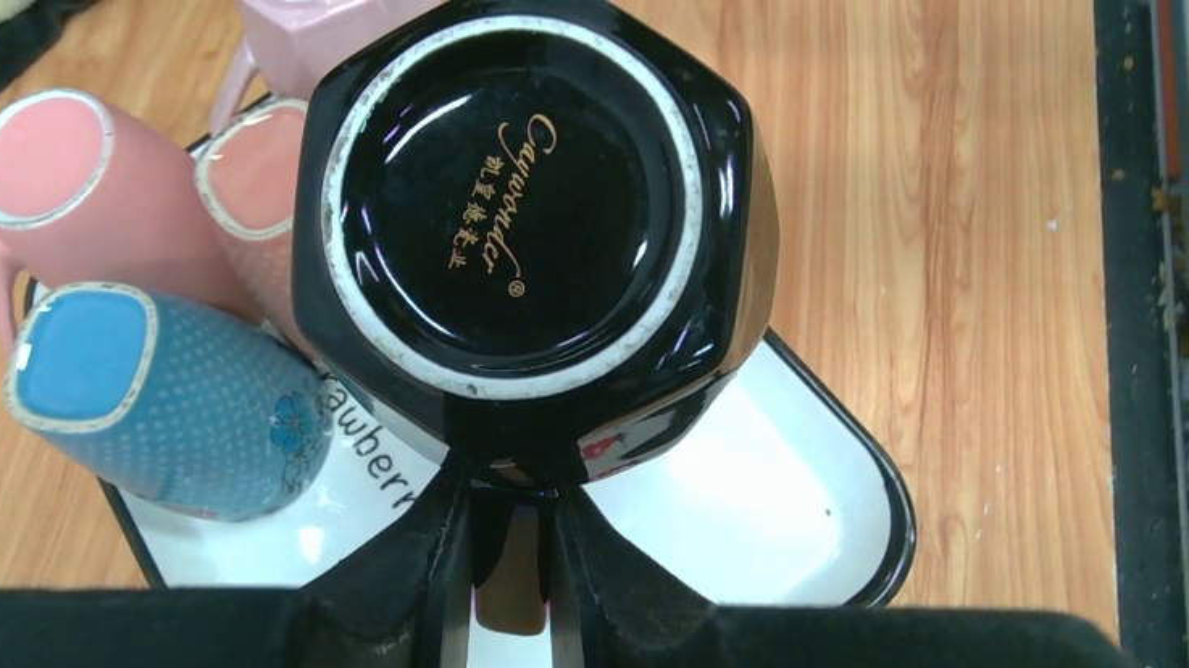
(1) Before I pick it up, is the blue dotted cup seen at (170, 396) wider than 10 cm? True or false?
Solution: False
